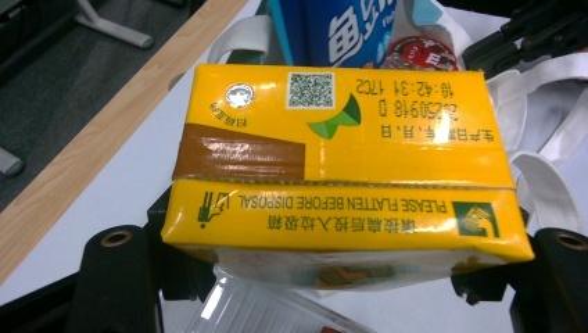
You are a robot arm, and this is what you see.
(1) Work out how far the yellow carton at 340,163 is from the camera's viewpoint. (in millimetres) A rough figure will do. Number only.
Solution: 67
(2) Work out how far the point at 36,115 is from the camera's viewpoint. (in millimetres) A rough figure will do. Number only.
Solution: 1248
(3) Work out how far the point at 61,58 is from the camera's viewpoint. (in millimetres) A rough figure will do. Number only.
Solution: 1420
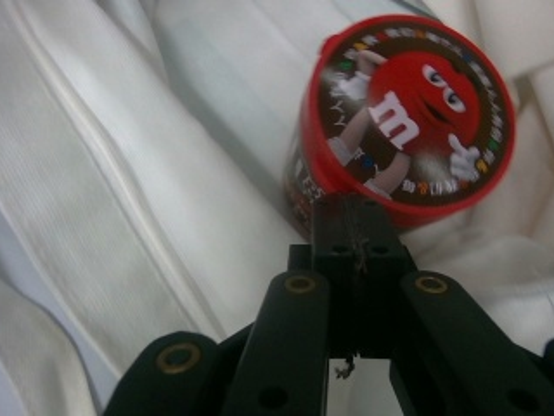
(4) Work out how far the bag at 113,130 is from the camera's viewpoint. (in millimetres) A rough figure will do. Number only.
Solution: 123
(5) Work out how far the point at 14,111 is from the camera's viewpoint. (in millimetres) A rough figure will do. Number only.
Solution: 109
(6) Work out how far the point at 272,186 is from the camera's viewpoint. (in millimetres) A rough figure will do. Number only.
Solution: 175
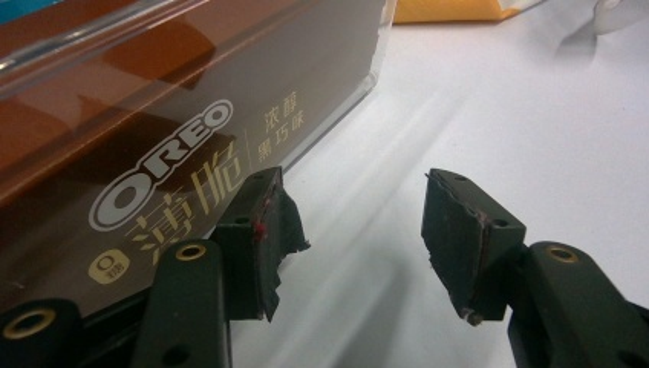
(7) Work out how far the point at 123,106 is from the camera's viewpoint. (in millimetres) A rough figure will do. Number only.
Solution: 63
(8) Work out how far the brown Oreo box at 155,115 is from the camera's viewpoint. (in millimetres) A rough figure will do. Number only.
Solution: 69
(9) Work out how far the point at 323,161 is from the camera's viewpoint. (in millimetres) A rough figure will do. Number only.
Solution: 141
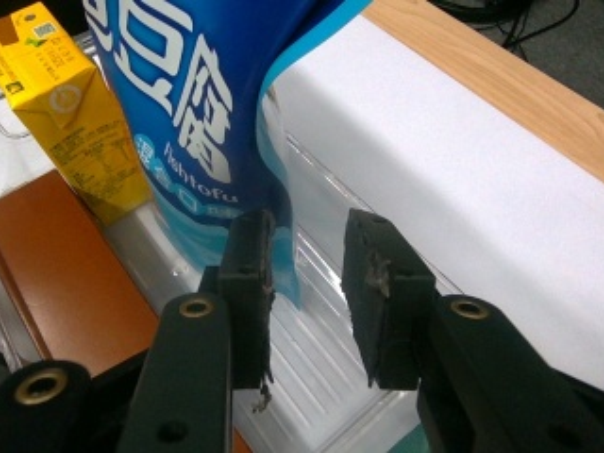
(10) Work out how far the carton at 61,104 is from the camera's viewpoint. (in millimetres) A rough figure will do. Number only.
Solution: 177
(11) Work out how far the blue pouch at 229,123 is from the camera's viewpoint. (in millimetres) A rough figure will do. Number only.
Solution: 103
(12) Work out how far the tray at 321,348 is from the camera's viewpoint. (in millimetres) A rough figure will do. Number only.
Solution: 232
